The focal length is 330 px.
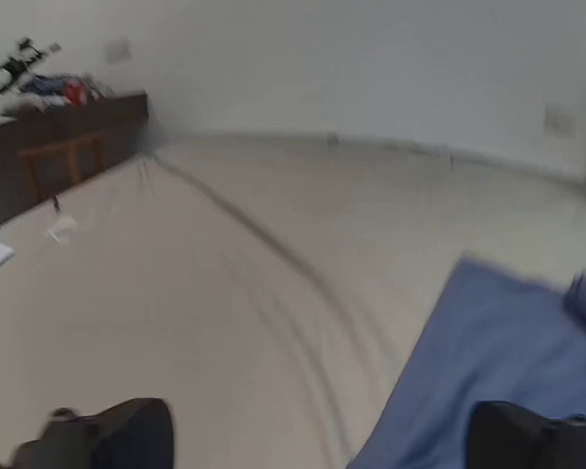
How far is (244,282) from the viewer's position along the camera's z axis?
1.394 feet

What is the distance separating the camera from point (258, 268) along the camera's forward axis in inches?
17.86

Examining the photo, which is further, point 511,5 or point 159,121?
point 159,121

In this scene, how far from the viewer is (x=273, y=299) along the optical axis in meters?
0.39

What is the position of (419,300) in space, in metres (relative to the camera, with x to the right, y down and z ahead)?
(0.158, 0.082, 0.385)

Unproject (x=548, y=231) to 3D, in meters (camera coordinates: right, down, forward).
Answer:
(0.558, -0.013, 0.575)

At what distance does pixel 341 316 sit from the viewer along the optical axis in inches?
14.26

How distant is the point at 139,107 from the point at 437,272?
156.2 cm

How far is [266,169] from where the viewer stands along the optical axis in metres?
0.92

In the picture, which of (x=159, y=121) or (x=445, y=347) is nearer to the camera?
(x=445, y=347)

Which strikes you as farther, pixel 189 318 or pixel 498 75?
pixel 498 75

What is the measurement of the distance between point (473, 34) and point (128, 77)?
5.389 feet

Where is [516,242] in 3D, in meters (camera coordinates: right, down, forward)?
(0.425, 0.010, 0.530)

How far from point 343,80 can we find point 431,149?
0.47 m

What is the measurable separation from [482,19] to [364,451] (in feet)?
4.99

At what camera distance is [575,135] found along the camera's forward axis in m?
1.09

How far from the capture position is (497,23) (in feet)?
3.31

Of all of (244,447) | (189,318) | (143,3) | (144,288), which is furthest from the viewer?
(143,3)

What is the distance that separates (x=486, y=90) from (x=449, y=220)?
94.2 cm

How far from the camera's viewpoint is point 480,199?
734mm

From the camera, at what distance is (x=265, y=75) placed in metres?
1.34

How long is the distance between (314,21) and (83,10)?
4.312 feet

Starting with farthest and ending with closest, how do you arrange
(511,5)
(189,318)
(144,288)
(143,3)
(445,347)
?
(143,3)
(511,5)
(144,288)
(189,318)
(445,347)
